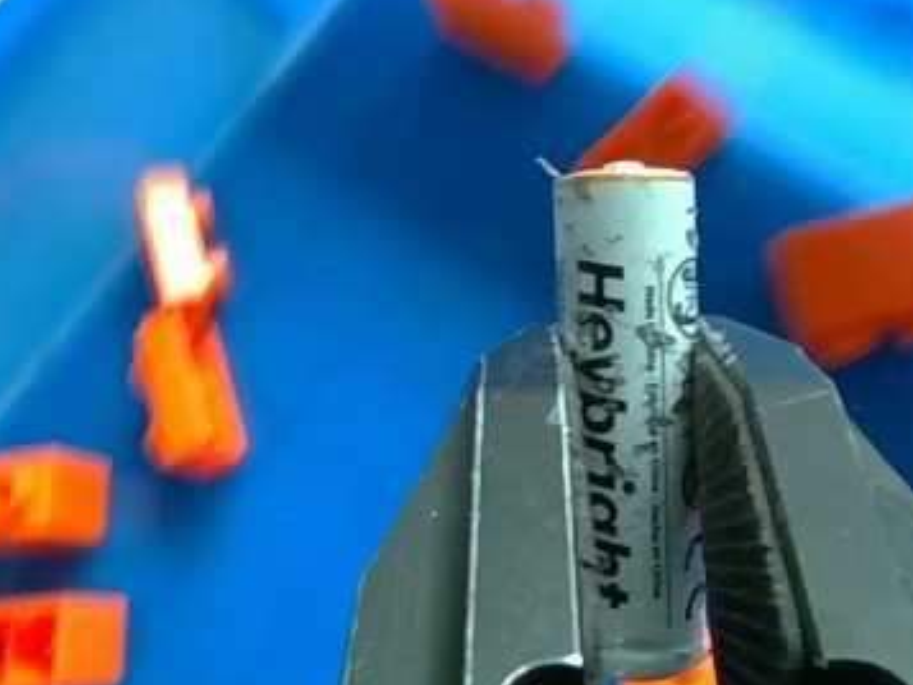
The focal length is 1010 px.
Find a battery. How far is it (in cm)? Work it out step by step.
Location: (627, 415)
Edge pixels: (624, 162), (634, 675)
Span in pixels = √((634 - 624)² + (675 - 162)²) = 513 px
True span ≈ 4.7 cm
Depth = focal length · true span / span in pixels = 1010 · 4.7 / 513 = 9.3 cm
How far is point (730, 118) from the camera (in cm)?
20.1
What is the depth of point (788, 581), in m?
0.064
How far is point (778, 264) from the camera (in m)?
0.193
